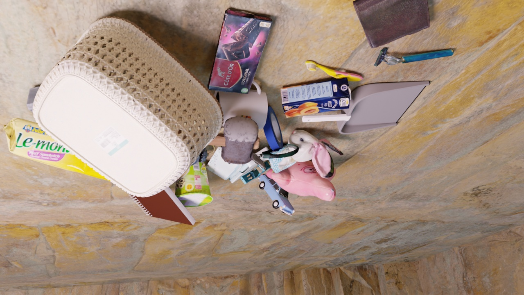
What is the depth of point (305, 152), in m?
0.857
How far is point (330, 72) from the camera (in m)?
0.692
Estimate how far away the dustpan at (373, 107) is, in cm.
81.7
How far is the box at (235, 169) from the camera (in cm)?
93.0
